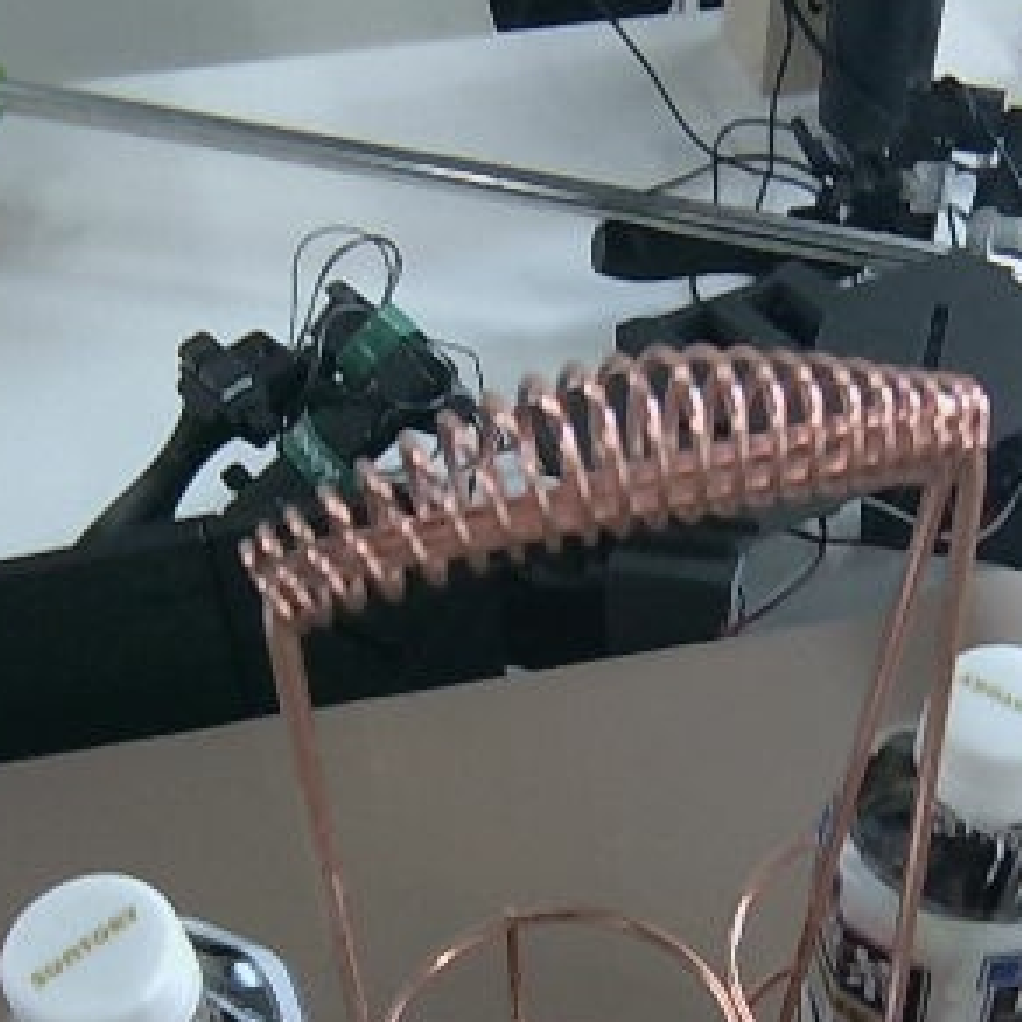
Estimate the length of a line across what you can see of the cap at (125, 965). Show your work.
Actual size ~ 3.0 cm
Endpoints: (16, 1020), (188, 934)
Apparent size = sqrt((188 - 16)**2 + (1020 - 934)**2) = 192 px
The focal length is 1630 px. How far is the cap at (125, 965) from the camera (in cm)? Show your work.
Depth = focal length * actual size / apparent size = 1630 * 3.0 / 192 = 25.5 cm
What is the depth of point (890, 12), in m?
0.990
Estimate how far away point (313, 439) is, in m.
0.703
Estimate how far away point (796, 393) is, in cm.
20.7
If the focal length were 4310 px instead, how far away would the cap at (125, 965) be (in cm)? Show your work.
Depth = focal length * actual size / apparent size = 4310 * 3.0 / 192 = 67.3 cm
